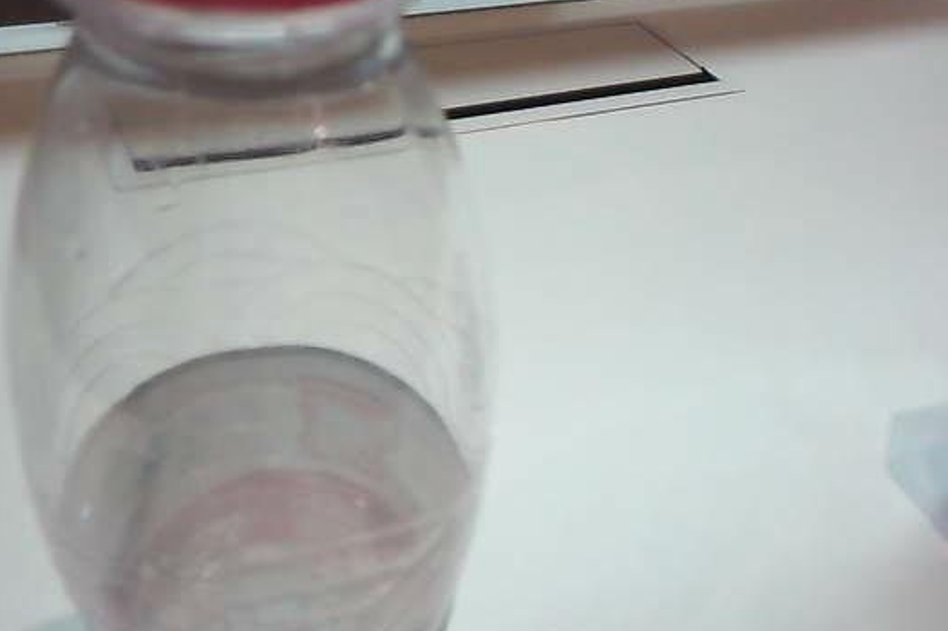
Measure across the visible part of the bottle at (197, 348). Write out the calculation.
Physical size ≈ 19.1 cm
Opposite edges: (9, 348), (485, 348)
Size in pixels = 485 - 9 = 476 px
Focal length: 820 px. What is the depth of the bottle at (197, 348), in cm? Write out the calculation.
Distance = focal length * physical size / size in pixels = 820 * 19.1 / 476 = 32.9 cm
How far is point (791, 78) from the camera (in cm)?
54.9
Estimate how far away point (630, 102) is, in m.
0.508
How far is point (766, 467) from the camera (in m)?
0.309
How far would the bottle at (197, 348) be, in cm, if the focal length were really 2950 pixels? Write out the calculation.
Distance = focal length * physical size / size in pixels = 2950 * 19.1 / 476 = 118.4 cm
